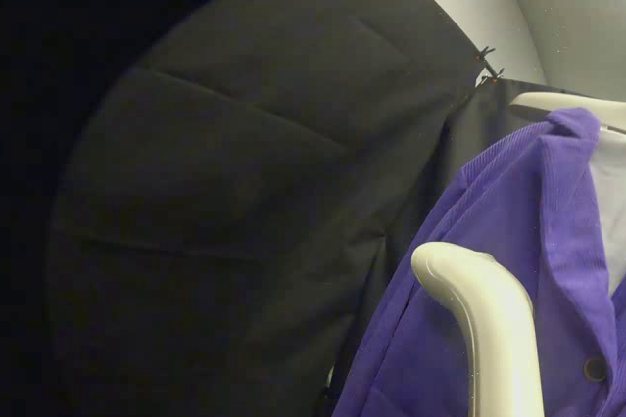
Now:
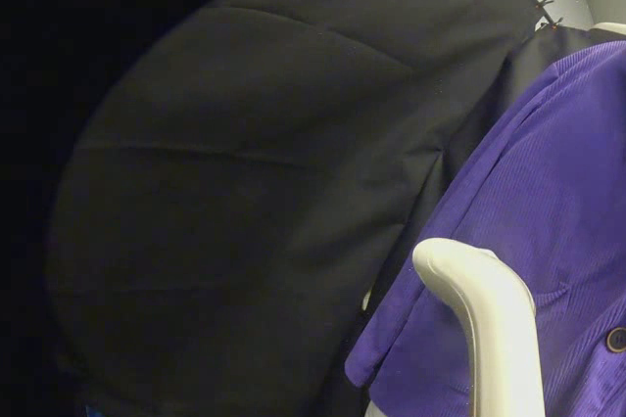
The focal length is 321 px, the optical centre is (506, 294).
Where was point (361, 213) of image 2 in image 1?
[312, 303]
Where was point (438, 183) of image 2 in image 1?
[382, 273]
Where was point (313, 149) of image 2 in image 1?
[258, 241]
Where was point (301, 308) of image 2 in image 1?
[267, 394]
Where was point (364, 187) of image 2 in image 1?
[312, 277]
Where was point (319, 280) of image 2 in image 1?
[280, 368]
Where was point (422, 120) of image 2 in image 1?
[362, 203]
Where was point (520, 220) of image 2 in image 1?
[433, 364]
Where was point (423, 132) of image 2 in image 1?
[364, 216]
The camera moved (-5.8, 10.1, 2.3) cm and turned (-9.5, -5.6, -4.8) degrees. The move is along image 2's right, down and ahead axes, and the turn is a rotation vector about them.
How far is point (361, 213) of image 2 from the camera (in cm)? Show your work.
Match in image 1: (312, 303)
Lens distortion: too large to triangulate
Depth ≈ 73.5 cm
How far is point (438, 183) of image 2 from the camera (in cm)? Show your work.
Match in image 1: (382, 273)
Lens distortion: too large to triangulate
Depth ≈ 82.2 cm
